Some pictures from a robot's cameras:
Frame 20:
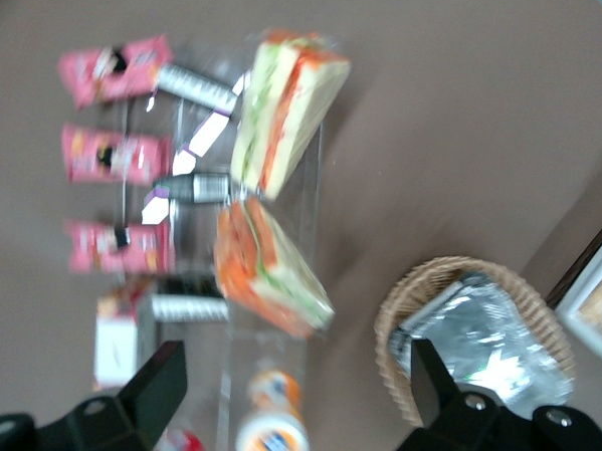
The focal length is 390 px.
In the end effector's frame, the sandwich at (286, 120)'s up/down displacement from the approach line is 103 millimetres up.
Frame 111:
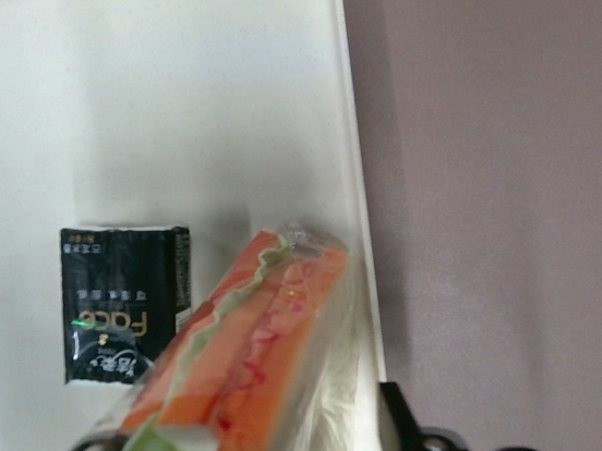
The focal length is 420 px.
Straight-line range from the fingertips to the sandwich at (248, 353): 40 millimetres.
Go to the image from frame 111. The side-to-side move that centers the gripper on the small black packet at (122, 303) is 71 millimetres to the left.
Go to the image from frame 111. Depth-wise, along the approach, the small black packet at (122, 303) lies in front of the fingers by 32 millimetres.
